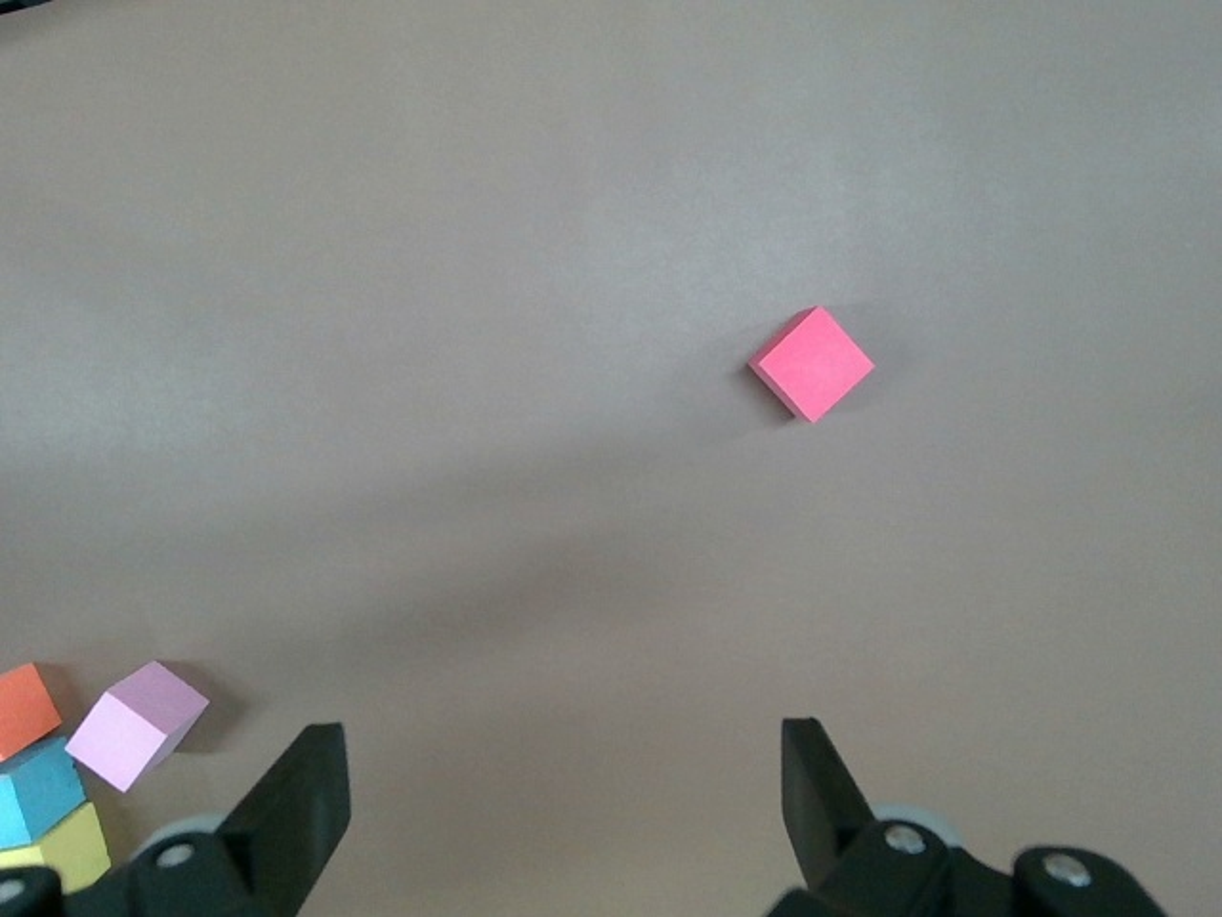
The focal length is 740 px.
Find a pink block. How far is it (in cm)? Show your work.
Position in the image: (812, 362)
Endpoints: (777, 395), (844, 333)
Apparent size = √((844 − 777)² + (395 − 333)²) = 91 px
Actual size ≈ 6.4 cm
Depth = focal length × actual size / apparent size = 740 × 6.4 / 91 = 52.0 cm
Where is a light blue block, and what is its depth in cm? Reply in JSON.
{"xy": [41, 782], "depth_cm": 59.9}
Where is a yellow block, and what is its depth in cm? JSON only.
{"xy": [69, 849], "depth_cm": 61.4}
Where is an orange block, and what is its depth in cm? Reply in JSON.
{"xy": [20, 682], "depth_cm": 61.6}
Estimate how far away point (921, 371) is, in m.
0.575
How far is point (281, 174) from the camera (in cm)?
57.0
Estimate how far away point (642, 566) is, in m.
0.605
